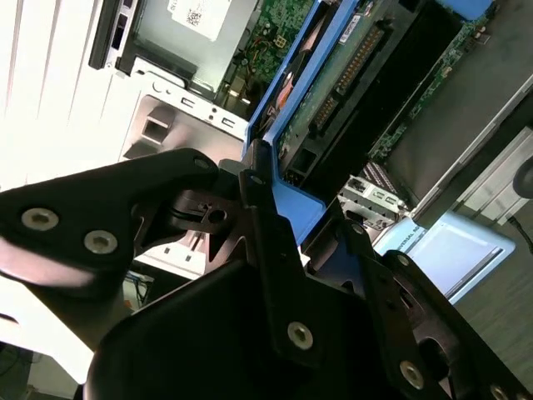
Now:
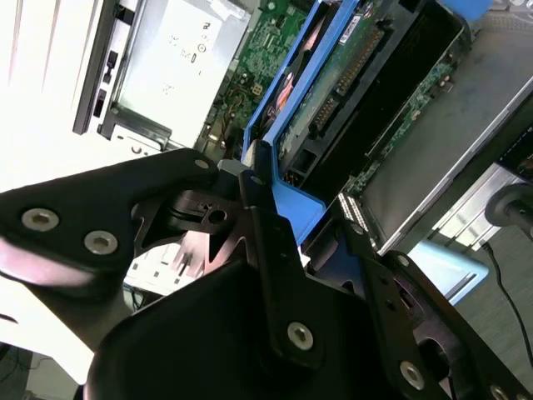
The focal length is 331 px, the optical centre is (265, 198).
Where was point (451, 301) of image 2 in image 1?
[474, 279]
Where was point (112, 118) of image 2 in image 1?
[132, 51]
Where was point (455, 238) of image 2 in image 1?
[481, 211]
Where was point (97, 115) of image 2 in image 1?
[116, 46]
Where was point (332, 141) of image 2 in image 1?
moved
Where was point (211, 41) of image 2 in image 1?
out of view
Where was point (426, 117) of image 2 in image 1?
[458, 74]
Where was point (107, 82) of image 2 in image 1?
[129, 5]
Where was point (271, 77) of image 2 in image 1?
[295, 29]
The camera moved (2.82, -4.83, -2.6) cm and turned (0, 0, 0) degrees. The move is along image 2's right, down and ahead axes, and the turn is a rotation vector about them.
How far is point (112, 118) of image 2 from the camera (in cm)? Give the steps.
Same point in image 1: (132, 51)
Lens distortion: small
Corrected for the turn = (132, 51) rotated by (0, 0, 0) degrees = (132, 51)
Parallax in y = 51 - 118 = -67 px
Pixels from centre = 51 - 198 = -147 px
Depth = (focal length * move down - pixels from centre * move ahead) / parallax = (331 * (-4.83) - (-147) * (-2.6)) / (-67) = (-1598.73 - 382.2) / (-67) = -1980.93 / (-67) = 29.6 cm
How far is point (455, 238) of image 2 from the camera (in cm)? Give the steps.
Same point in image 1: (481, 211)
Lens distortion: small
Corrected for the turn = (481, 211) rotated by (0, 0, 0) degrees = (481, 211)
Parallax in y = 211 - 238 = -27 px
Pixels from centre = 211 - 198 = 13 px
Depth = (focal length * move down - pixels from centre * move ahead) / parallax = (331 * (-4.83) - 13 * (-2.6)) / (-27) = (-1598.73 - (-33.8)) / (-27) = -1564.93 / (-27) = 58.0 cm
